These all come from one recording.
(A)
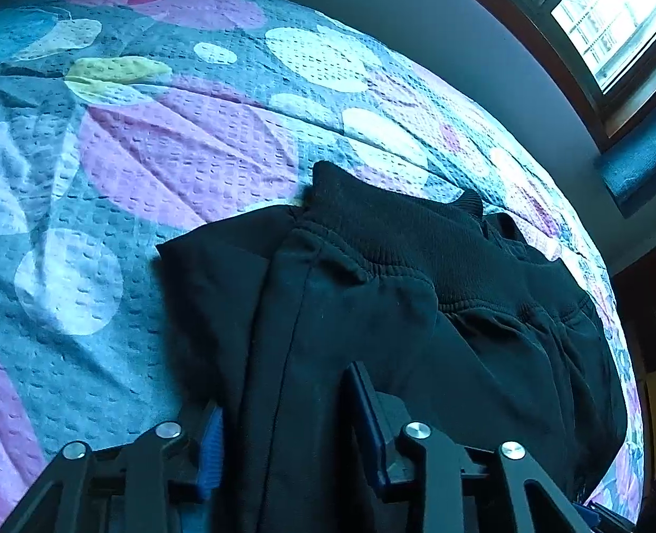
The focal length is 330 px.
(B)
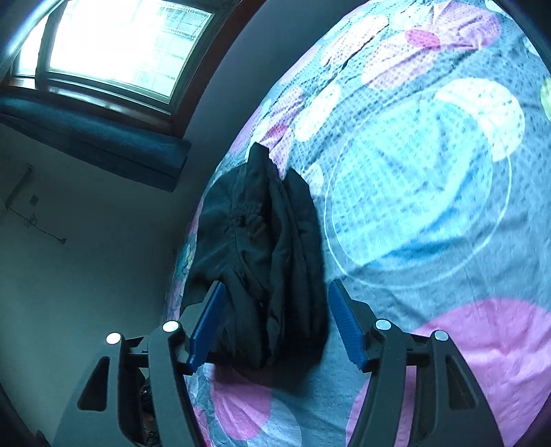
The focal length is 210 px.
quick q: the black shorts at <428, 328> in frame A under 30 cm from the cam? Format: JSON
{"value": true}
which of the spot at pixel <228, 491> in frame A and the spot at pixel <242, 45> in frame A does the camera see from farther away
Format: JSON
{"value": "spot at pixel <242, 45> in frame A"}
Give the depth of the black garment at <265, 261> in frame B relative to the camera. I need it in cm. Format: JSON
{"value_cm": 19.1}
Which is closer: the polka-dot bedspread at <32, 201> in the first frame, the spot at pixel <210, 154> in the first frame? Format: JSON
{"value": "polka-dot bedspread at <32, 201> in the first frame"}
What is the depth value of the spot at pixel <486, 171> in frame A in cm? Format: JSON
{"value_cm": 34.6}
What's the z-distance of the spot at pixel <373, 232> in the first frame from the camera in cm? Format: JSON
{"value_cm": 15.6}
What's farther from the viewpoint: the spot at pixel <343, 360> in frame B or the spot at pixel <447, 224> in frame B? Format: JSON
{"value": "spot at pixel <343, 360> in frame B"}
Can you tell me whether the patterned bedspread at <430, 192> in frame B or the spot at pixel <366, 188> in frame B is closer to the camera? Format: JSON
{"value": "patterned bedspread at <430, 192> in frame B"}
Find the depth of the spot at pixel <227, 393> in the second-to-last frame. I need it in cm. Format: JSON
{"value_cm": 9.2}
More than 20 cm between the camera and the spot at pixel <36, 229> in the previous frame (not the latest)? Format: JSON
{"value": false}
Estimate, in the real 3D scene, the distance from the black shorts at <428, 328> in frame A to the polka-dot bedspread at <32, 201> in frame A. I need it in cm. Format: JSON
{"value_cm": 18.0}
